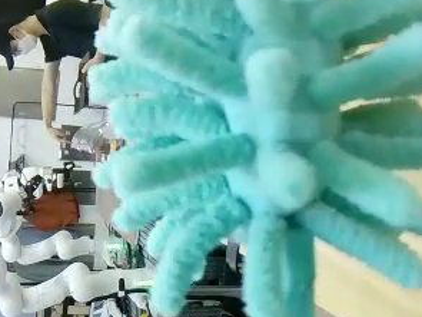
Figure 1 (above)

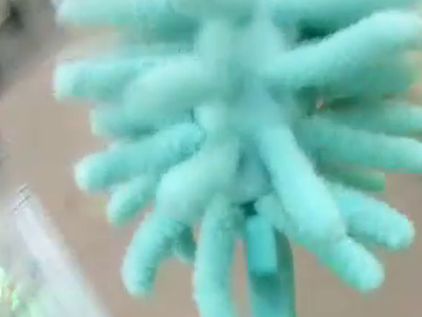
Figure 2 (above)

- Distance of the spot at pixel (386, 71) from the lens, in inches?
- 3.7 inches
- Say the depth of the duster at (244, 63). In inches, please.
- 3.6 inches
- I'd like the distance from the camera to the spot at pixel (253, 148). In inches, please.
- 3.7 inches
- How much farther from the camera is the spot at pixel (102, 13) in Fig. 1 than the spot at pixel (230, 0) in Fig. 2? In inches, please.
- 83.6 inches
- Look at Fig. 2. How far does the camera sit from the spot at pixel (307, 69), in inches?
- 3.5 inches
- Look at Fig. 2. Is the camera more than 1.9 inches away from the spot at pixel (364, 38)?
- yes
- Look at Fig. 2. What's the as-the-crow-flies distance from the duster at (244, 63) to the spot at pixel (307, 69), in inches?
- 0.5 inches
